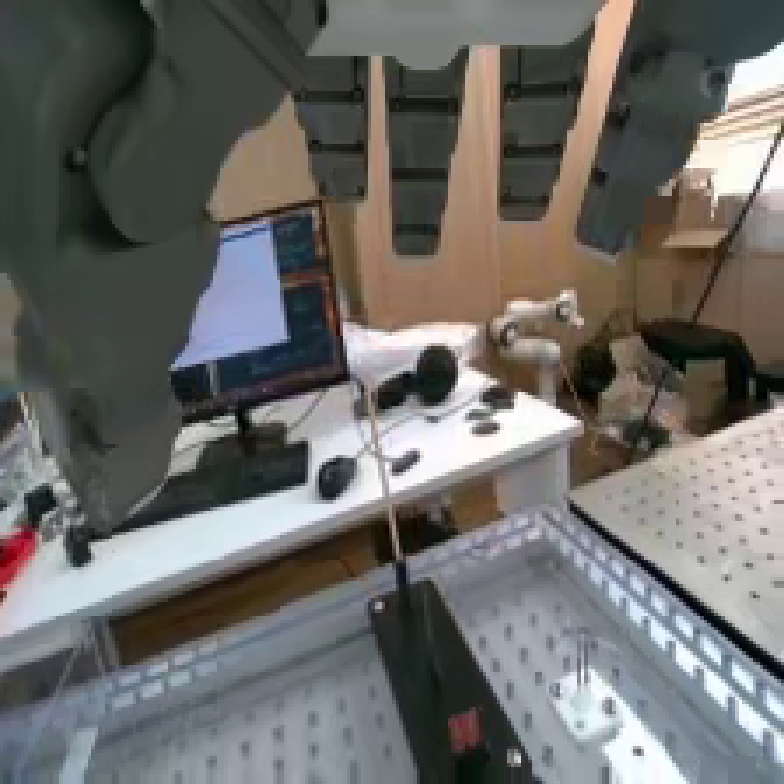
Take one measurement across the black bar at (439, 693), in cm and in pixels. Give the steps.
Physical span ≈ 6.7 cm
Endpoints: (397, 708), (483, 679)
Span in the image = √((483 − 397)² + (708 − 679)²) = 91 px
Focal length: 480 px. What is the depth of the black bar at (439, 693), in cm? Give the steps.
Distance from the camera = focal length × physical span ÷ span in the image = 480 × 6.7 ÷ 91 = 35.3 cm
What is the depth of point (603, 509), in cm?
53.7
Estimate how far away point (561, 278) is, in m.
3.03
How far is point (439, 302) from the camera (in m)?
2.70
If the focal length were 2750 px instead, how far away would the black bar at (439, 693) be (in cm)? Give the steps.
Distance from the camera = focal length × physical span ÷ span in the image = 2750 × 6.7 ÷ 91 = 202.5 cm
